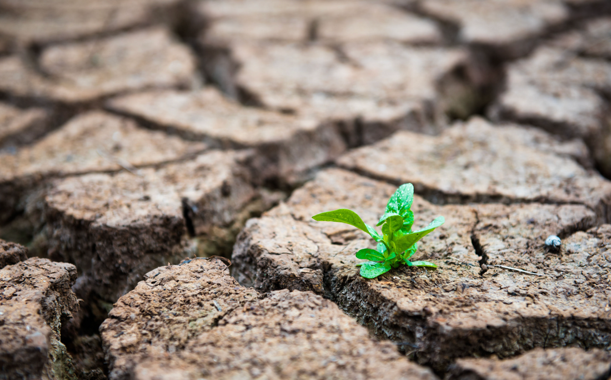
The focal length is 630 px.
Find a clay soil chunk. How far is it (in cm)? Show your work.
Location: (352, 82)
Opposite edges: (236, 73), (467, 69)
Apparent span = sqrt((467 - 236)**2 + (73 - 69)**2) = 231 px
True span ~ 17.2 cm
Distance = focal length * true span / apparent span = 630 * 17.2 / 231 = 46.9 cm
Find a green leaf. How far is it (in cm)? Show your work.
Location: (344, 218)
Opposite edges: (316, 214), (377, 232)
Apparent span = sqrt((377 - 316)**2 + (232 - 214)**2) = 64 px
True span ~ 2.9 cm
Distance = focal length * true span / apparent span = 630 * 2.9 / 64 = 28.5 cm
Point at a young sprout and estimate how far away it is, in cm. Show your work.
Location: (391, 233)
Opposite edges: (314, 219), (445, 220)
Apparent span = sqrt((445 - 314)**2 + (220 - 219)**2) = 131 px
True span ~ 5.9 cm
Distance = focal length * true span / apparent span = 630 * 5.9 / 131 = 28.4 cm
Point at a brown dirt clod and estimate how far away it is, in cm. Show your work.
Location: (239, 332)
Opposite edges: (110, 317), (435, 376)
Apparent span = sqrt((435 - 110)**2 + (376 - 317)**2) = 330 px
True span ~ 13.9 cm
Distance = focal length * true span / apparent span = 630 * 13.9 / 330 = 26.5 cm
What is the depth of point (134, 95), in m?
0.451
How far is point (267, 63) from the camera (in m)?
0.489
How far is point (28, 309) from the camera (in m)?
0.268
